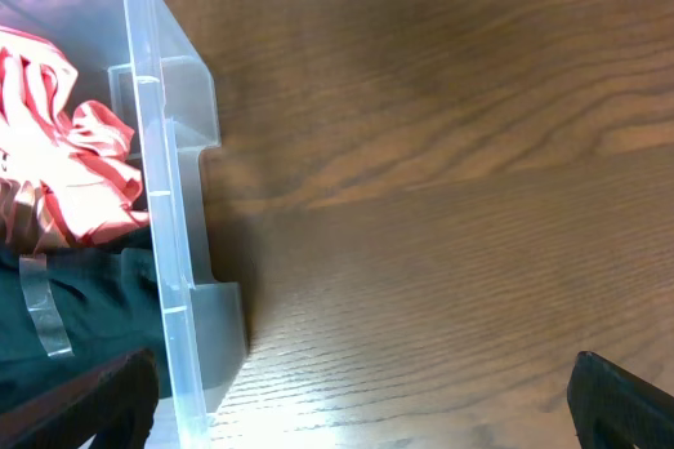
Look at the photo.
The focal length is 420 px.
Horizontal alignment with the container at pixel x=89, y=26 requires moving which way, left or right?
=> From what I can see, left.
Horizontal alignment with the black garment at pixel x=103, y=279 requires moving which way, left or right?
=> From what I can see, left.
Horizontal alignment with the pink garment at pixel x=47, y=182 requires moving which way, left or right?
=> From what I can see, left.
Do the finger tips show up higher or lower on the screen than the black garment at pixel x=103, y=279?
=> The finger tips are lower in the picture.
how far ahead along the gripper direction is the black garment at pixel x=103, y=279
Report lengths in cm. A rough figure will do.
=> Looks like 13 centimeters.
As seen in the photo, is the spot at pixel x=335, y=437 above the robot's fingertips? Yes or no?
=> No.
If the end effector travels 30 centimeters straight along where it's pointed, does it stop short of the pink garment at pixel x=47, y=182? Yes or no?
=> no
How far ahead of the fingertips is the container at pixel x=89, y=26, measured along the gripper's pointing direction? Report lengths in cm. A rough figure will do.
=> About 24 centimeters, forward only.
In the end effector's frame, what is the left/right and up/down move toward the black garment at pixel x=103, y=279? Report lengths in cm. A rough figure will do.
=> Move the gripper 15 centimeters to the left and 5 centimeters down.
